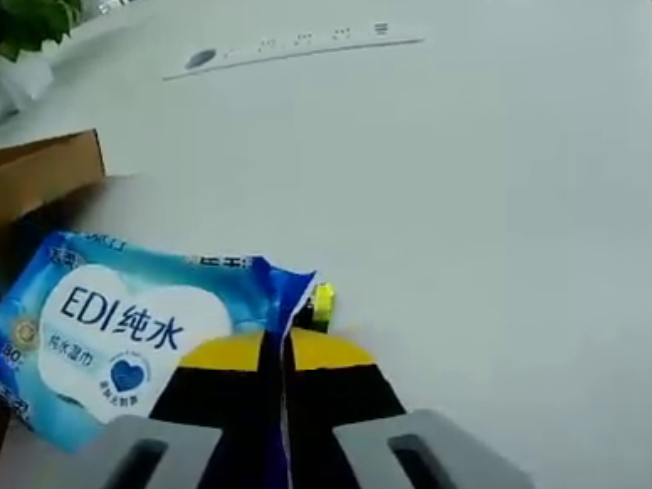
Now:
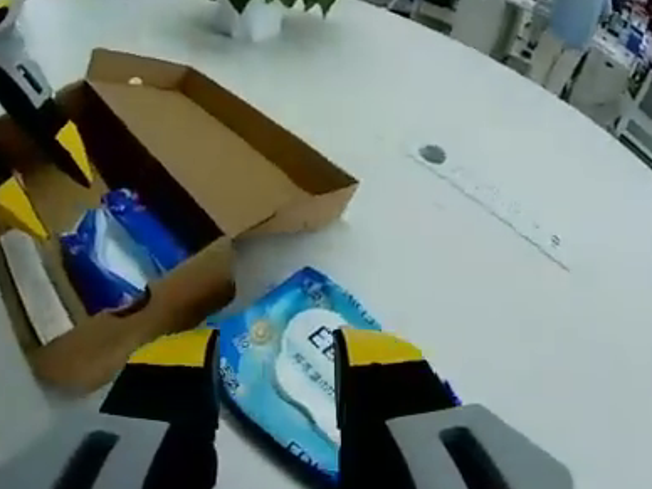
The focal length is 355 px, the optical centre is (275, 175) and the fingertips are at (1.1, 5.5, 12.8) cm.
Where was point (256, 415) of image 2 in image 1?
[49, 432]
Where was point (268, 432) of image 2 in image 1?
[63, 445]
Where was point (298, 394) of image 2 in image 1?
[59, 382]
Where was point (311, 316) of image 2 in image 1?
[65, 284]
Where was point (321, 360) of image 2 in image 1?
[79, 329]
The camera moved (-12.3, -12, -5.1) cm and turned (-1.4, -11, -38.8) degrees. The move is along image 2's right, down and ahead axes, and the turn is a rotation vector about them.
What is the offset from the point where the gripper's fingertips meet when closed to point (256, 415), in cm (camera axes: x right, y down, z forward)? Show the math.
Same point in image 1: (49, 432)
Lens distortion: too large to triangulate
Estimated depth: about 18.2 cm
Right of the camera: about -1.2 cm
Down from the camera: about 14.9 cm
Offset = (right, down, depth) - fingertips = (-1.2, 14.9, 18.2) - (1.1, 5.5, 12.8) = (-2.3, 9.4, 5.4) cm
Would the fingertips close on that exact spot? no
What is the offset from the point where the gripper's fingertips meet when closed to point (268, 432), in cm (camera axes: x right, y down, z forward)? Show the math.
Same point in image 1: (63, 445)
Lens distortion: too large to triangulate
Estimated depth: about 17.4 cm
Right of the camera: about -0.5 cm
Down from the camera: about 15.7 cm
Offset = (right, down, depth) - fingertips = (-0.5, 15.7, 17.4) - (1.1, 5.5, 12.8) = (-1.6, 10.2, 4.6) cm
Would the fingertips close on that exact spot? no
